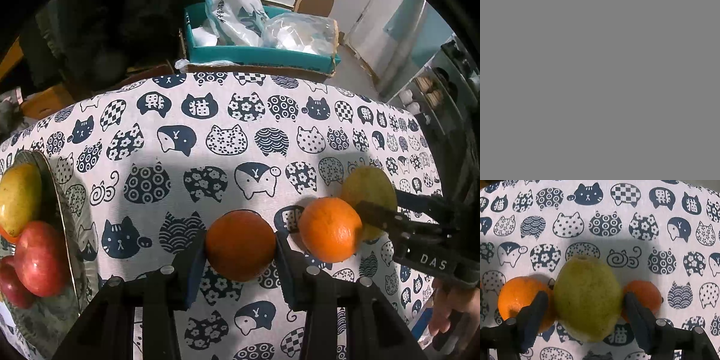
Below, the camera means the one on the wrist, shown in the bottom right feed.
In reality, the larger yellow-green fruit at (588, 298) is 0.054 metres wide.
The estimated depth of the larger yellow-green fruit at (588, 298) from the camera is 0.094 metres.
